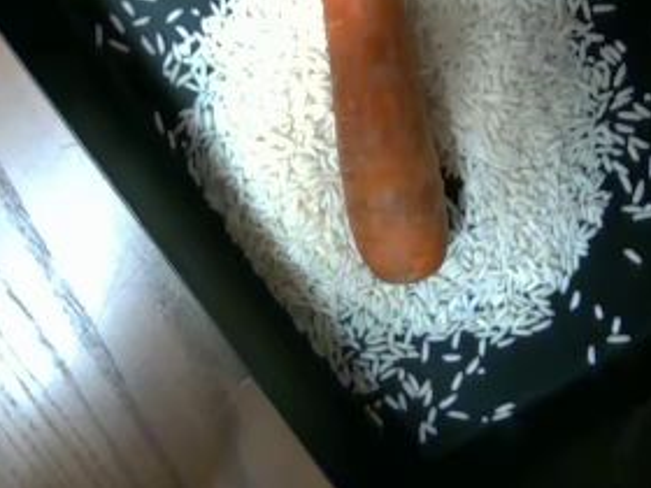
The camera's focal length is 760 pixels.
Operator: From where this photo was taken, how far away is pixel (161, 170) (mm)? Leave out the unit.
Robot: 231
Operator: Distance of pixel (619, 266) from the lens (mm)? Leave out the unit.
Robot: 246
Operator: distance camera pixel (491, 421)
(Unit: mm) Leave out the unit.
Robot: 262
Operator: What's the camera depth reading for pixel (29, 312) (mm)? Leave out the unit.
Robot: 254
